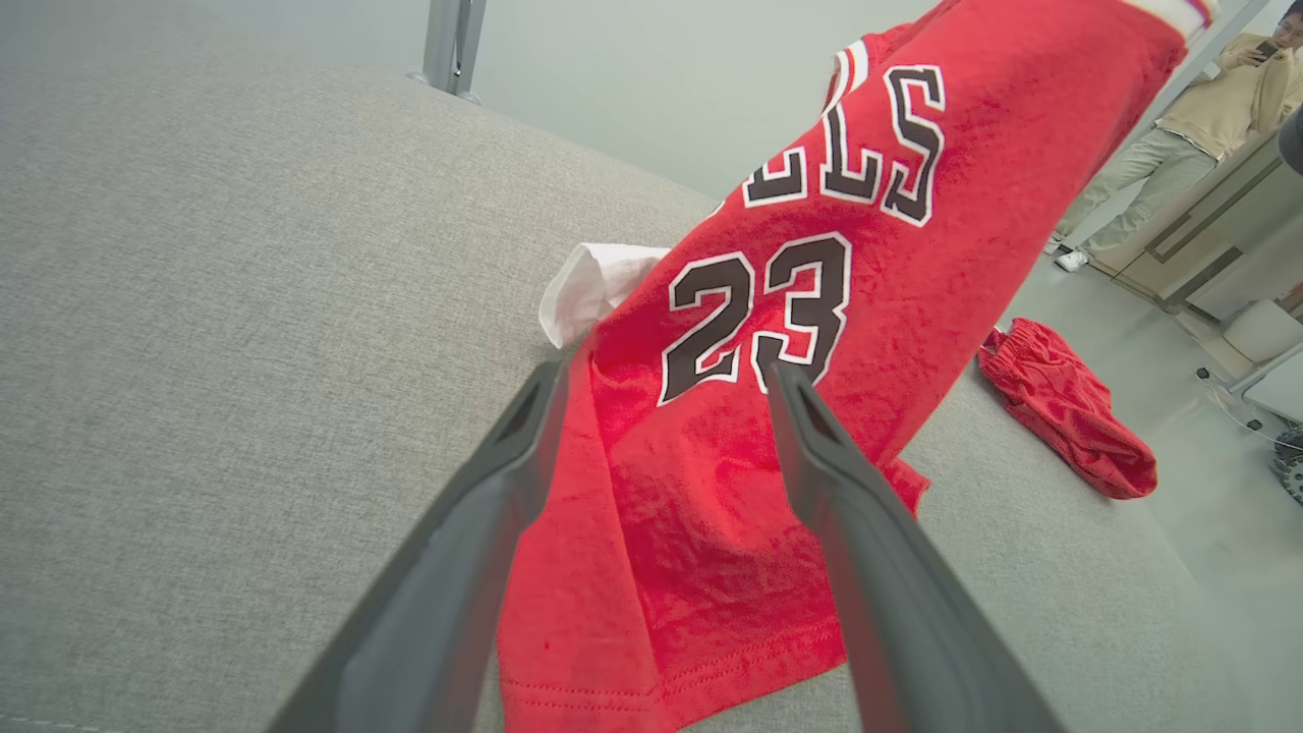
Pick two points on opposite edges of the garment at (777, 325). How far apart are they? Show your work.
Physical size ≈ 12.5 cm
Opposite edges: (661, 260), (930, 412)
Size in pixels = √((930 − 661)² + (412 − 260)²) = 309 px
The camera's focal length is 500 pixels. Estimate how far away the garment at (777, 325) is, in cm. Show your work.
Distance from the camera = focal length × physical size / size in pixels = 500 × 12.5 / 309 = 20.2 cm
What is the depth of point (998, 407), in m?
0.428
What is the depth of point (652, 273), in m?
0.212
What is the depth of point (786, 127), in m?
0.736
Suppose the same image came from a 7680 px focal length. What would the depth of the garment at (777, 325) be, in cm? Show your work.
Distance from the camera = focal length × physical size / size in pixels = 7680 × 12.5 / 309 = 310.7 cm
